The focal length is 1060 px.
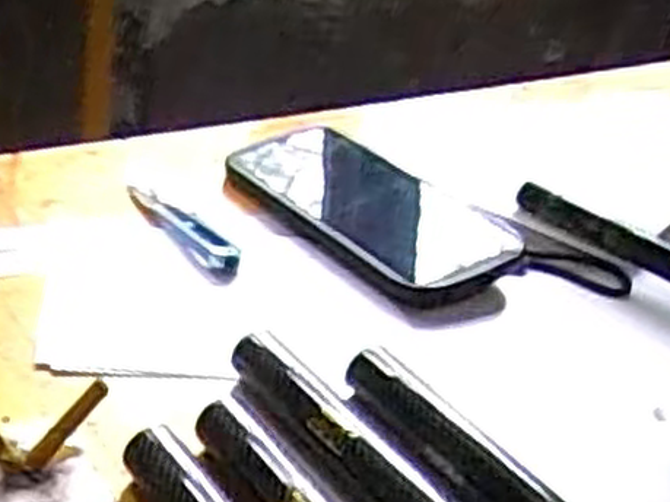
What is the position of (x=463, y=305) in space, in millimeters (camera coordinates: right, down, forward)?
(59, 27, 525)

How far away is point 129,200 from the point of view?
56.3 centimetres

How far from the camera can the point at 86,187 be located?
1.878ft

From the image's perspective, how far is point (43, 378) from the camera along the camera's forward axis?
16.52 inches

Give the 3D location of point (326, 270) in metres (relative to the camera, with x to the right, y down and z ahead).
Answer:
(-0.006, 0.011, 0.534)

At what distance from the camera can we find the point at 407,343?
19.77 inches

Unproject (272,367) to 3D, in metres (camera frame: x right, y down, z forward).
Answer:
(-0.027, 0.048, 0.433)

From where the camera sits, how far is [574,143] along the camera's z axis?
0.795 meters

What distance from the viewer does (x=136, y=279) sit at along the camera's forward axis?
50.3cm

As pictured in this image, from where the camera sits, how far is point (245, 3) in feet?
6.244

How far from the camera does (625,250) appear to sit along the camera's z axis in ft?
1.895

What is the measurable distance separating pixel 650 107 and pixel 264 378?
1.552 feet

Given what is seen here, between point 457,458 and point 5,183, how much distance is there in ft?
0.966

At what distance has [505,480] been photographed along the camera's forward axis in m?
0.400
